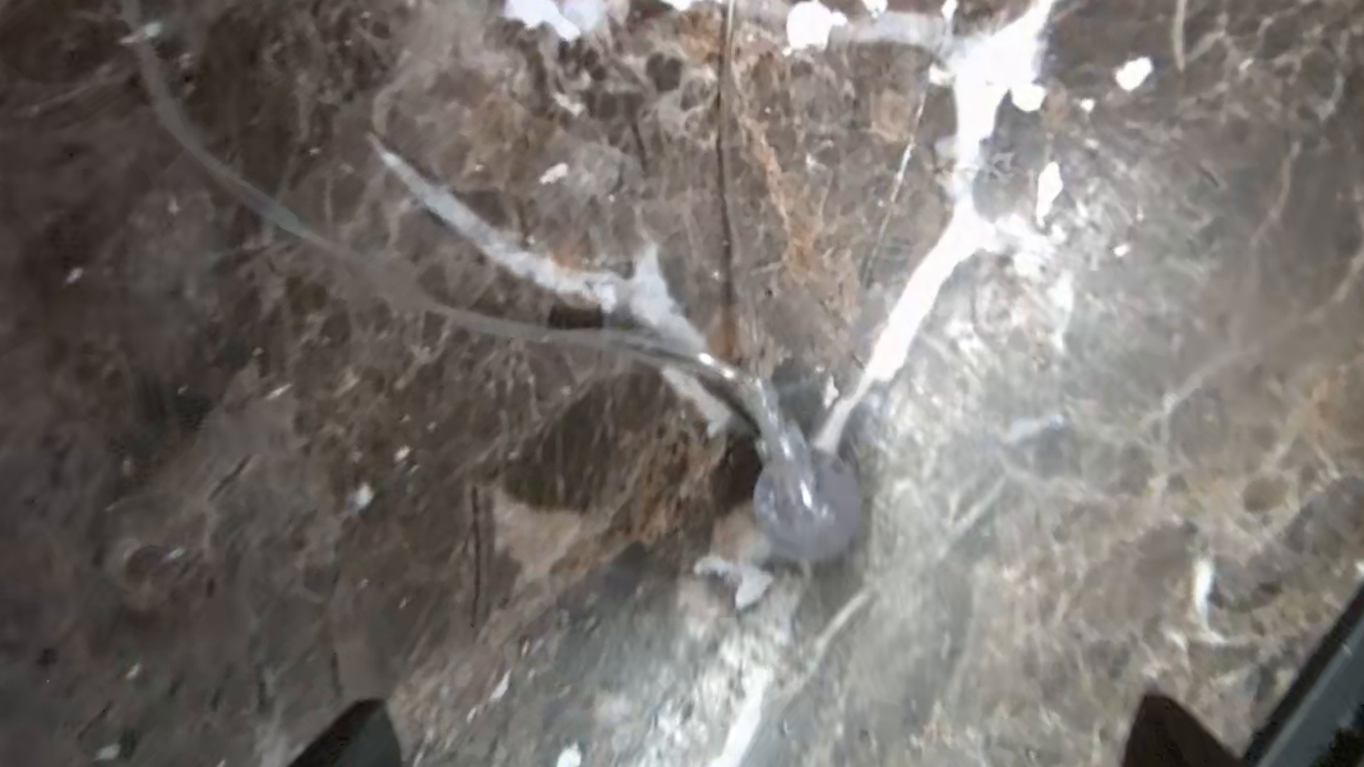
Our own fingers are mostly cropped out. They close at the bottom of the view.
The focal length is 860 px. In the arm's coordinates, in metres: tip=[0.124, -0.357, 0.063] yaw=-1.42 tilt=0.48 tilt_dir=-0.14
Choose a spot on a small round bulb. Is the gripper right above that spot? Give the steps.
Small round bulb: pixel (805, 500)
Spot straight below the gripper: (713, 580)
Gap right in the picture ≈ 0.015 m
Gap up in the picture ≈ 0.012 m
Picture right, in the arm's axes = (cos(yaw), sin(yaw)) = (cos(-1.42), sin(-1.42)) = (0.150, -0.989)
Picture up, in the arm's axes = (-sin(yaw), cos(yaw)) = (0.989, 0.150)
Move = gap right × picture right + gap up × picture up = 0.015 × (0.150, -0.989) + 0.012 × (0.989, 0.150) = (0.014, -0.013) m
Goal = tip + move = (0.124, -0.357) + (0.014, -0.013) = (0.138, -0.370) m
Length of the move = √(0.014² + (-0.013)²) = 0.019 m
Lined up (within 0.02 m)? 0.019 < 0.02, so yes
